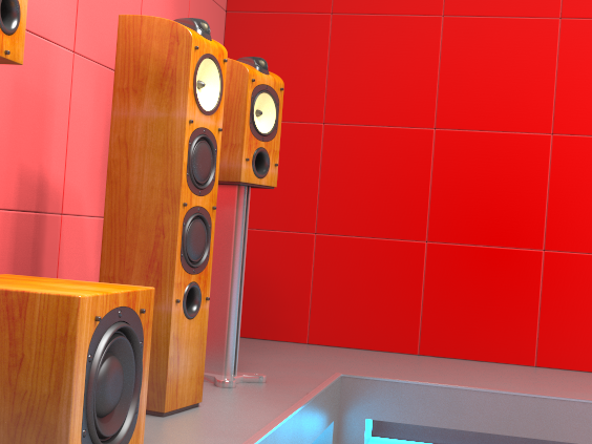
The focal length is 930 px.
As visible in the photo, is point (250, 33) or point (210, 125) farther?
point (250, 33)

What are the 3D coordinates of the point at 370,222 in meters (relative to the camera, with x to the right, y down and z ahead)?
(0.33, 0.00, 4.15)

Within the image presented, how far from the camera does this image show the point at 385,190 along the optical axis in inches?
163

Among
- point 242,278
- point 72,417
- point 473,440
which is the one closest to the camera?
point 72,417

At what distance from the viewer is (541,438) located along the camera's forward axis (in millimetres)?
3204

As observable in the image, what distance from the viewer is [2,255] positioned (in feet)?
8.29

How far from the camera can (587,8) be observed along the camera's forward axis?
13.1 ft

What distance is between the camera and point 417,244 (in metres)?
4.11

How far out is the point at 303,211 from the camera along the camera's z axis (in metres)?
4.22

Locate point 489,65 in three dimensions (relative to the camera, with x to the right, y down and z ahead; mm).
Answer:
(844, -681, 4065)

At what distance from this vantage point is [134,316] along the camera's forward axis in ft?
6.10

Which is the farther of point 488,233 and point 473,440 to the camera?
point 488,233

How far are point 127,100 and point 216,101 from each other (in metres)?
0.24

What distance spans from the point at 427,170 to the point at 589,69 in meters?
0.80

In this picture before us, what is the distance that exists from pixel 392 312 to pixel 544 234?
0.74 meters

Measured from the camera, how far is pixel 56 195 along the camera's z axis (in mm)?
2805

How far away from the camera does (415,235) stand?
13.5 ft

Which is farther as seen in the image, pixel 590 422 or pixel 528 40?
pixel 528 40

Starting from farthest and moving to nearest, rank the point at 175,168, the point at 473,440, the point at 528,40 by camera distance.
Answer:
the point at 528,40, the point at 473,440, the point at 175,168

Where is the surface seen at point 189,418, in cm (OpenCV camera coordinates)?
(-27, 51, 239)

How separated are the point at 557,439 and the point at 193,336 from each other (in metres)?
1.43

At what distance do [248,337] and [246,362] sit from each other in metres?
0.79

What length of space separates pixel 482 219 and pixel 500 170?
0.23m
